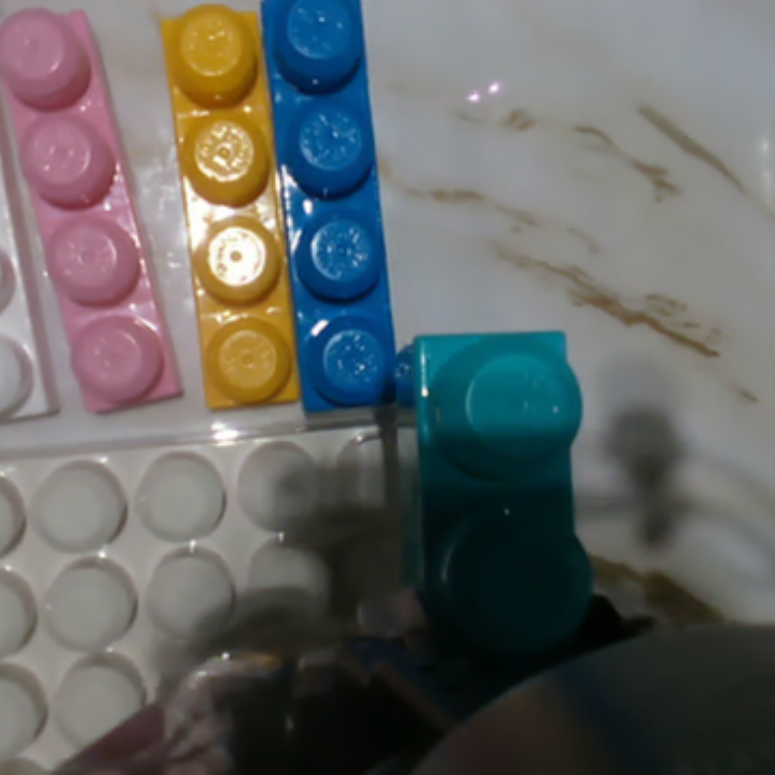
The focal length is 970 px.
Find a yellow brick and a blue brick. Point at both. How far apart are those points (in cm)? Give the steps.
Yellow brick: at (212, 39), depth ≈ 29.9 cm
Blue brick: at (349, 212), depth ≈ 29.1 cm
Offset across the image ≈ 6.8 cm
Depth offset = 29.9 - 29.1 = 0.8 cm
Total distance = √(offset across the image² + depth offset²) = √(6.8² + 0.8²) = 6.8 cm
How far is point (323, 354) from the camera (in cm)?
29.1
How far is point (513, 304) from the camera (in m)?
0.346
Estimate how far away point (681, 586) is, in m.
0.355
